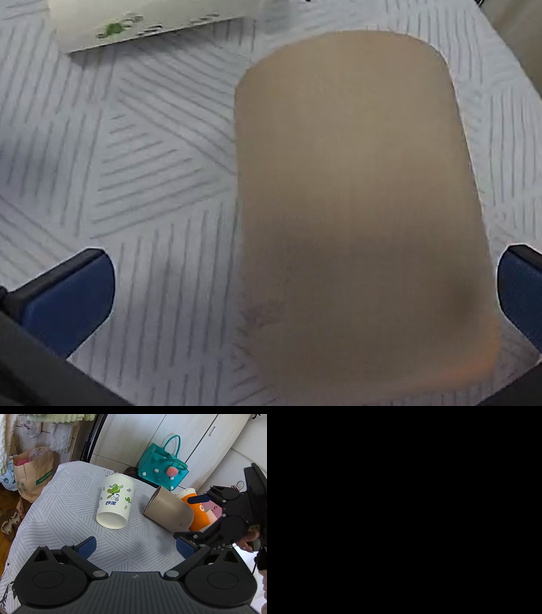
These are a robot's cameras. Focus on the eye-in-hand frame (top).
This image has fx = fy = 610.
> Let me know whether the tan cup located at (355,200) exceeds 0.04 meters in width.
yes
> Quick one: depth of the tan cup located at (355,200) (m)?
0.157 meters
